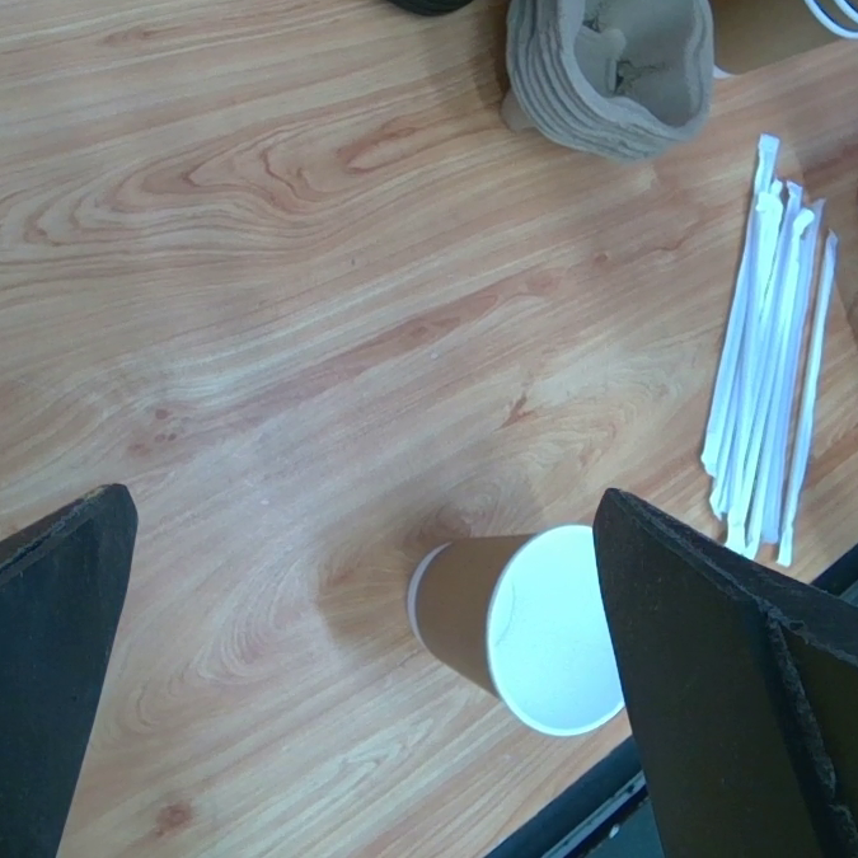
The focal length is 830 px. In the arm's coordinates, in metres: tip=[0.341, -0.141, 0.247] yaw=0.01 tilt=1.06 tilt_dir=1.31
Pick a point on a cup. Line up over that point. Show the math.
Cup: pixel (505, 601)
Going straight down, the gripper lands at: (133, 507)
Error right in the image: about 0.135 m
Error up in the image: about -0.036 m
Image right, in the arm's axes = (cos(yaw), sin(yaw)) = (cos(0.01), sin(0.01)) = (1.000, 0.010)
Image up, in the arm's axes = (-sin(yaw), cos(yaw)) = (-0.010, 1.000)
Move = error right * image right + error up * image up = 0.135 * (1.000, 0.010) + (-0.036) * (-0.010, 1.000) = (0.135, -0.035) m
Target = tip + move = (0.341, -0.141) + (0.135, -0.035) = (0.476, -0.176) m
Distance to move = sqrt(0.135^2 + (-0.035)^2) = 0.139 m
Already lined up (within 0.02 m)? 0.139 >= 0.02, so no
